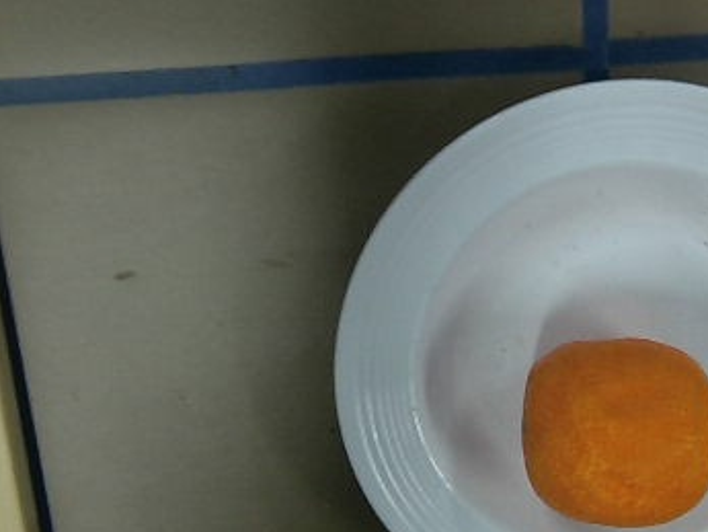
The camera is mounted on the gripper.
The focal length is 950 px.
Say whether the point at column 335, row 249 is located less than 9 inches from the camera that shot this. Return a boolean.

false

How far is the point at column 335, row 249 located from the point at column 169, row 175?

~3 inches

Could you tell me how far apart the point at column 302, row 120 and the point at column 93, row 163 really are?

~3 inches

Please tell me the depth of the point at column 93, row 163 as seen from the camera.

~15 inches

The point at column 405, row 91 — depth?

~14 inches

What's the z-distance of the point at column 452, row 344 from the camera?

~15 inches

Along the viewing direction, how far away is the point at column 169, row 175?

~15 inches

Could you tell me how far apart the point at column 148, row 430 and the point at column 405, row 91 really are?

~7 inches

